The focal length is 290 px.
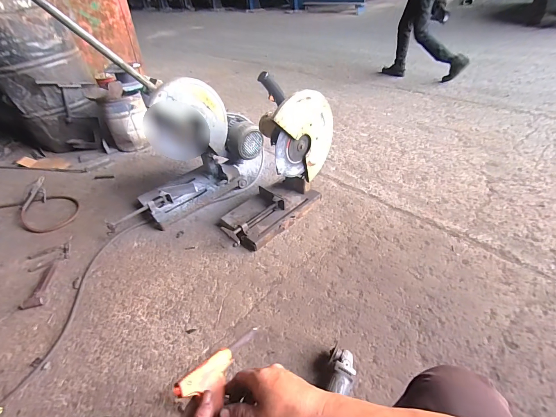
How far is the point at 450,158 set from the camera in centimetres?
170.1

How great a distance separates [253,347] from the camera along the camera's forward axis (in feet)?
3.109

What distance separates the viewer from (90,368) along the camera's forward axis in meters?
0.941

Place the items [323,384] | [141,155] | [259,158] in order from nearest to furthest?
[323,384] < [259,158] < [141,155]

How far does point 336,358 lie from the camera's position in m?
0.848

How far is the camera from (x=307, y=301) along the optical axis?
3.476 ft

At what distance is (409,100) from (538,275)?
189.1 centimetres

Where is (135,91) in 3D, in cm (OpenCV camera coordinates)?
(-98.9, -81.1, 202.7)

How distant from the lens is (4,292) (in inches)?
47.41

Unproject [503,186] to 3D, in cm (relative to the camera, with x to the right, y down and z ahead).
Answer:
(112.2, -10.9, 146.0)

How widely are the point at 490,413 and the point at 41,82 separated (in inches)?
108.77

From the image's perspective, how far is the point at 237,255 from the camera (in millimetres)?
1250

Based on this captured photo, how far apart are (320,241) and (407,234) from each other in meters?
0.365

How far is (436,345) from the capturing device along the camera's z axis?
901mm

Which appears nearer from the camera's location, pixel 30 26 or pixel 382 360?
pixel 382 360

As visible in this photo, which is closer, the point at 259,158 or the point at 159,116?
the point at 159,116

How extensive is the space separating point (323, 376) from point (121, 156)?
1949mm

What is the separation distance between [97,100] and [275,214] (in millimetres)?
1490

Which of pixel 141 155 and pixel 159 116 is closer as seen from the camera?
pixel 159 116

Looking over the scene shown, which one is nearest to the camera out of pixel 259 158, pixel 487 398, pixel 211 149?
pixel 487 398

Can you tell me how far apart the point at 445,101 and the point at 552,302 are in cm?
194.9

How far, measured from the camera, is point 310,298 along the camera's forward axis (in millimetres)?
1067

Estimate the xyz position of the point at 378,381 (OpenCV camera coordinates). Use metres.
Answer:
(0.288, 0.495, 0.841)
